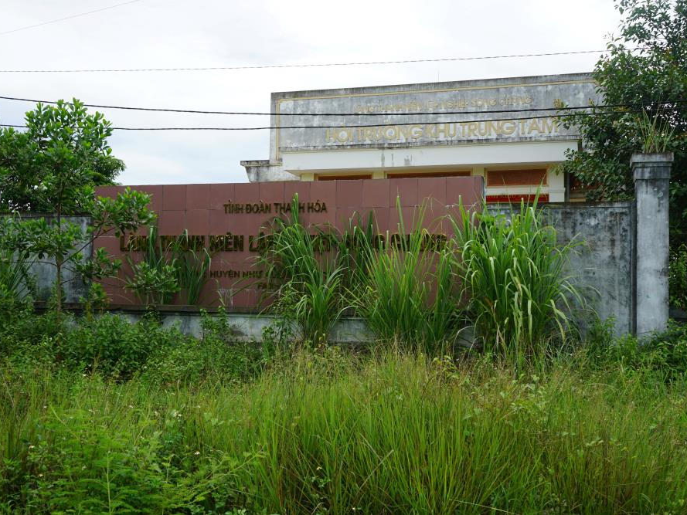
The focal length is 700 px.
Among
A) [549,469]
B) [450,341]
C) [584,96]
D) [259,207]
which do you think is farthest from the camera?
[584,96]

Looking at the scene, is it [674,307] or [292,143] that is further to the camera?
[292,143]

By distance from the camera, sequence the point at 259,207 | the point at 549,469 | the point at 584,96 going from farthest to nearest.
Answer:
the point at 584,96, the point at 259,207, the point at 549,469

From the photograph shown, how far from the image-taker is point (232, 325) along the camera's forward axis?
8.31 metres

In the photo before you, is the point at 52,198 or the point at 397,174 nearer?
the point at 52,198

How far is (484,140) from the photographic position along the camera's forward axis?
17.7 meters

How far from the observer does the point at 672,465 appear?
3578mm

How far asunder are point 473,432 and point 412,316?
12.1ft

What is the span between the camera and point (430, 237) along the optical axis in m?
8.02

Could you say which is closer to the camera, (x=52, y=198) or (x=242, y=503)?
(x=242, y=503)

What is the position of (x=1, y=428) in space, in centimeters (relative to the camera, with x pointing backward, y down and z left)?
(-393, 96, 192)

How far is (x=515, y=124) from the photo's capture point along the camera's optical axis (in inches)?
696

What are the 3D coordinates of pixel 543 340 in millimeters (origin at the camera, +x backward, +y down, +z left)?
(-7112, 845, -2047)

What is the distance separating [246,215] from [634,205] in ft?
15.6

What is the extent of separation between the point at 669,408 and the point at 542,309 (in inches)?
116

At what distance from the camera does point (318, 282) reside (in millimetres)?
8058

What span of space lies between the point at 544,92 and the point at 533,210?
35.4 ft

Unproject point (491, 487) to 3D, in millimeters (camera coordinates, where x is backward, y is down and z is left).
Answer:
(-3420, 1131, -725)

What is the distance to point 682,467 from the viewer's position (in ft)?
11.8

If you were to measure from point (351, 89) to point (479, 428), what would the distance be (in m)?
16.3

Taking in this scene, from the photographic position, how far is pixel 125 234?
930cm

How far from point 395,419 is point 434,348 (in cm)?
360

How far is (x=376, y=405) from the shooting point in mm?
3864
